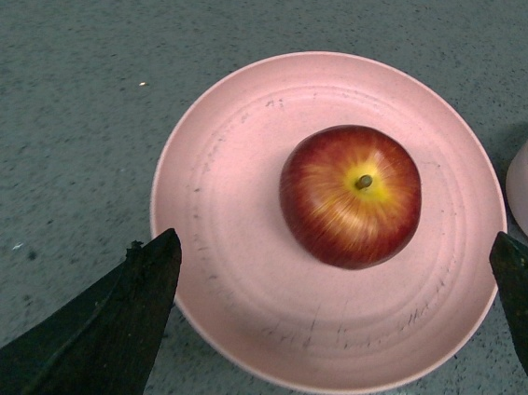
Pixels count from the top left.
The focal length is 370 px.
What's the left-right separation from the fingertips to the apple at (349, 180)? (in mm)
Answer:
Right 15 millimetres.
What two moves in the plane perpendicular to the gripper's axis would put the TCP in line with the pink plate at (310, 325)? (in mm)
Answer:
Left 3 millimetres, down 120 millimetres.
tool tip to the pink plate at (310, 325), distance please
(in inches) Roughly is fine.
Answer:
5 inches.
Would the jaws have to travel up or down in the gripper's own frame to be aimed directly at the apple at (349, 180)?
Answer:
Down.
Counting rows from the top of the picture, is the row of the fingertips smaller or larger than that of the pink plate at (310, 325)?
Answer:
Smaller.
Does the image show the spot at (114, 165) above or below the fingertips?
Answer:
Above.
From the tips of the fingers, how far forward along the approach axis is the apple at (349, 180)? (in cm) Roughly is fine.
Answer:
8 centimetres.
